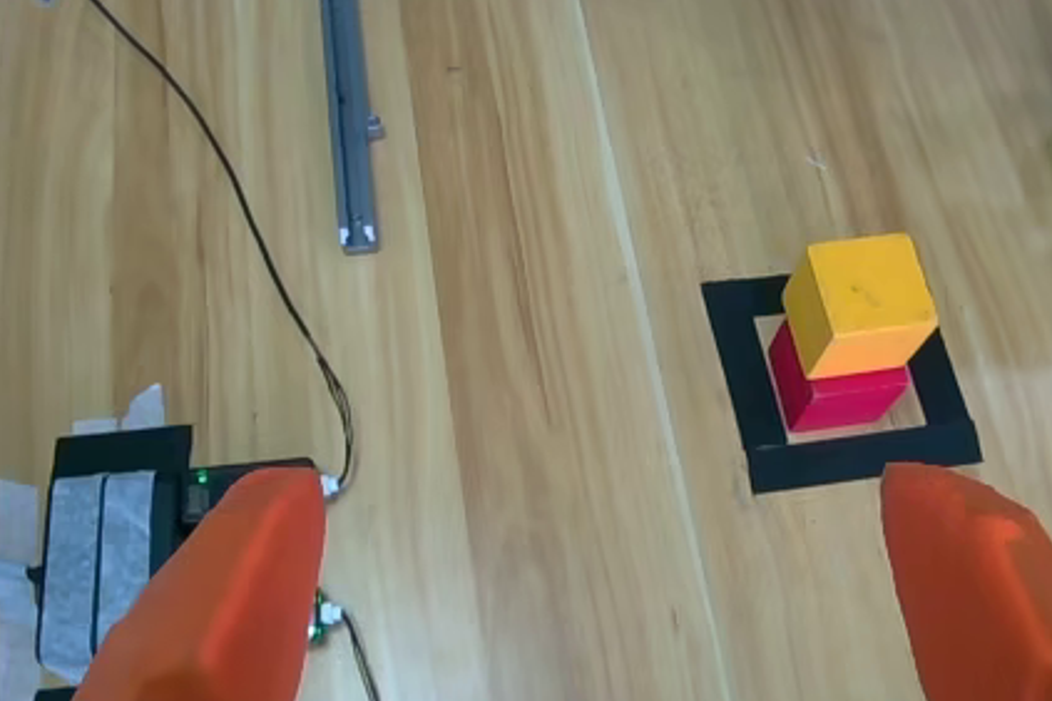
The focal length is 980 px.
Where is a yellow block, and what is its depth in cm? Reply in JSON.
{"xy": [856, 302], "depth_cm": 35.1}
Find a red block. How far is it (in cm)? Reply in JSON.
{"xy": [841, 401], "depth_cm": 39.2}
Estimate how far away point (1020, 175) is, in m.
0.470
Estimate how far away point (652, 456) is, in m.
0.412
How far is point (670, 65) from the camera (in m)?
0.487
